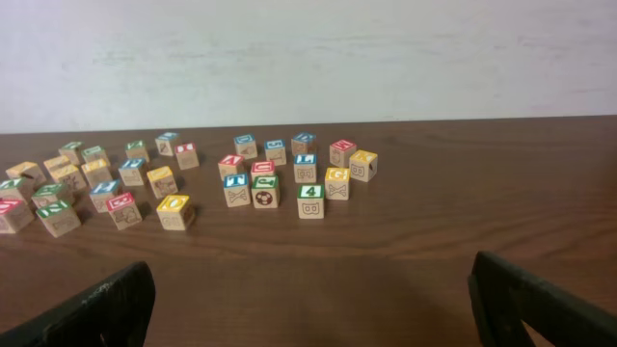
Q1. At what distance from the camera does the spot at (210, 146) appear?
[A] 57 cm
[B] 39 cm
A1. [A]

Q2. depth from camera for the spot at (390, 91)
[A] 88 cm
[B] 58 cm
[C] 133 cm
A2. [B]

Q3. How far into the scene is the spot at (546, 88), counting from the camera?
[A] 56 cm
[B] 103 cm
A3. [A]

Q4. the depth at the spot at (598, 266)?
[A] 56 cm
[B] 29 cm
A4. [B]

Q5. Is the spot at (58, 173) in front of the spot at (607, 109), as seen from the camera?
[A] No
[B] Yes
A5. [B]

